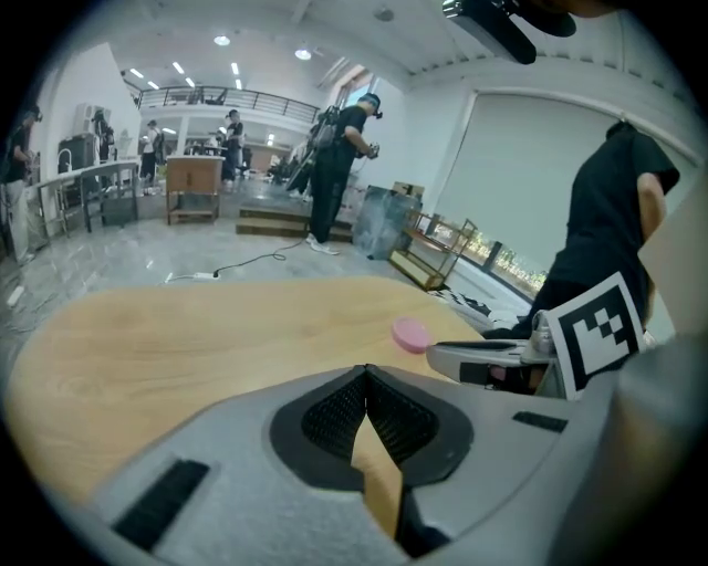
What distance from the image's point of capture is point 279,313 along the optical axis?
260 mm

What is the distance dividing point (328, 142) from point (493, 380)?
167.4cm

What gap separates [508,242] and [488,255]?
0.815 feet

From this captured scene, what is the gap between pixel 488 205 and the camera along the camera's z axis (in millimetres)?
1381

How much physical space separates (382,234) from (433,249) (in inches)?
23.50

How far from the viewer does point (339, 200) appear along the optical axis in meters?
1.486

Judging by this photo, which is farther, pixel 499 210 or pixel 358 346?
pixel 499 210

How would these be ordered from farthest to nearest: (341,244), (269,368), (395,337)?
1. (341,244)
2. (395,337)
3. (269,368)

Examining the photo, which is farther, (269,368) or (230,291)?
(230,291)

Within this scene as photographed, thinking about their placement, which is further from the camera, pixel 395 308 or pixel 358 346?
pixel 395 308

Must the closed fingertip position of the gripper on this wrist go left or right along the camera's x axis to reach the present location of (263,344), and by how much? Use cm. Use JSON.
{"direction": "left", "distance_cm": 14.0}

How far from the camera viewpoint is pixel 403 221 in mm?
1771

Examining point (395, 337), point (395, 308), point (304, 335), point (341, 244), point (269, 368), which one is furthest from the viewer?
point (341, 244)

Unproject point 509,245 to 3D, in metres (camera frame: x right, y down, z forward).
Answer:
(1.435, -0.364, 1.273)

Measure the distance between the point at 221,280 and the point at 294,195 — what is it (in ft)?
8.479

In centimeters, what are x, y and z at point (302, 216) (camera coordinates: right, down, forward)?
(-72.5, -86.4, 198.8)

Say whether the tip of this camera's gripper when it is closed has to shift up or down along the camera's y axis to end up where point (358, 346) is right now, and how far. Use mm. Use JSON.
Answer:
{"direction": "down", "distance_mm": 46}

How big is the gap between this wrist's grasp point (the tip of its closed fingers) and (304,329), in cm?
17.1

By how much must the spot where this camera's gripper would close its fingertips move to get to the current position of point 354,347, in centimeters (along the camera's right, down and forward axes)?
(-1.6, 4.6, 14.1)

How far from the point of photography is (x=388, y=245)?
1878 mm

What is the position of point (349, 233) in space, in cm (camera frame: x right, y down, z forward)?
(-14.2, -67.5, 219.7)

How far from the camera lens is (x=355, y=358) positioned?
0.235 meters

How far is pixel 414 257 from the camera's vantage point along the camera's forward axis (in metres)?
1.970

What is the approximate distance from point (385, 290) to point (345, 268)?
1119 mm

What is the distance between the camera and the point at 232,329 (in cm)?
20.4

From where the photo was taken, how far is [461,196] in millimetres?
1601

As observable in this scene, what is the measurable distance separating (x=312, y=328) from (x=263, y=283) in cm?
14.6
